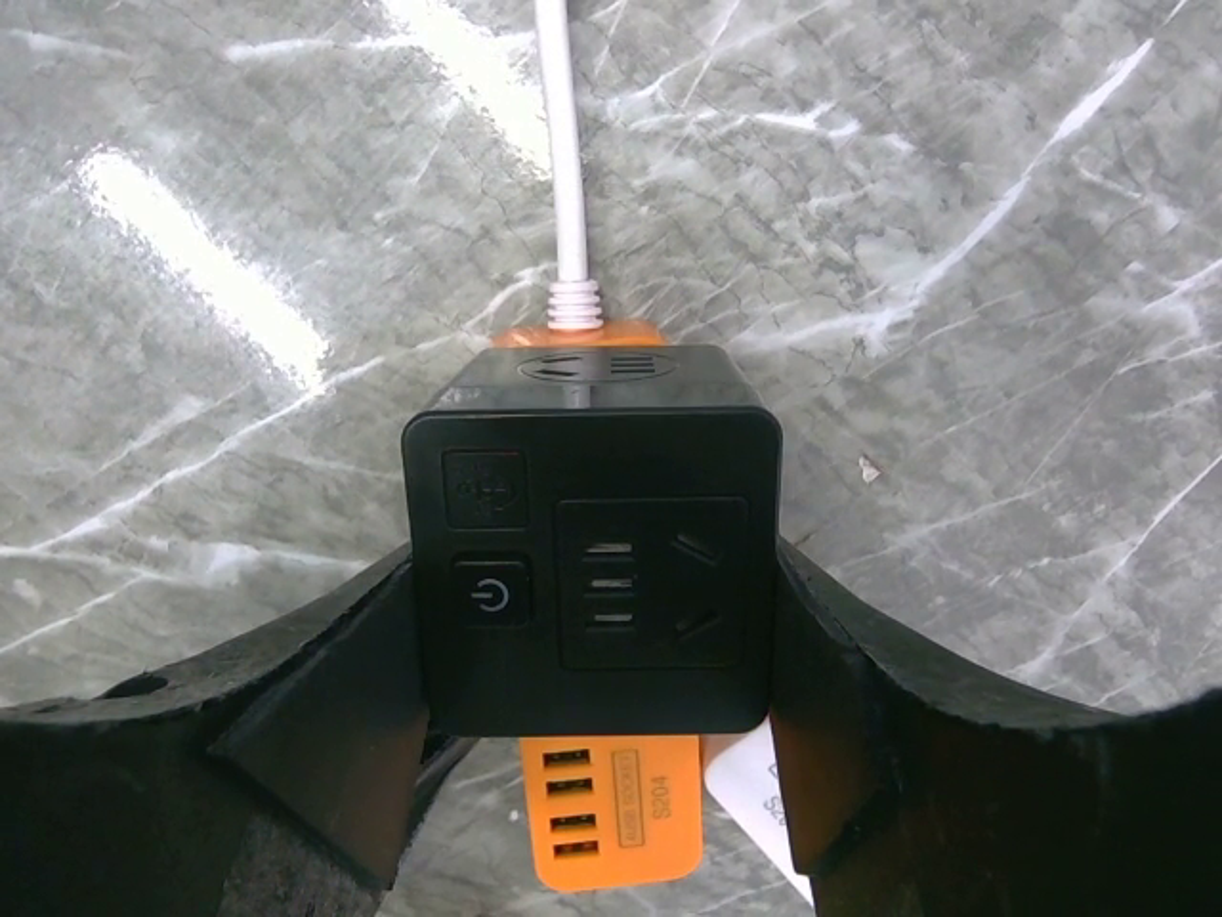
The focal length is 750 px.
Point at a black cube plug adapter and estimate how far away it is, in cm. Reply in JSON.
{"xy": [596, 488], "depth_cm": 11.8}
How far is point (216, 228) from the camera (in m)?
0.186
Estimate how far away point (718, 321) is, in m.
0.203
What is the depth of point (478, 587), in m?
0.122
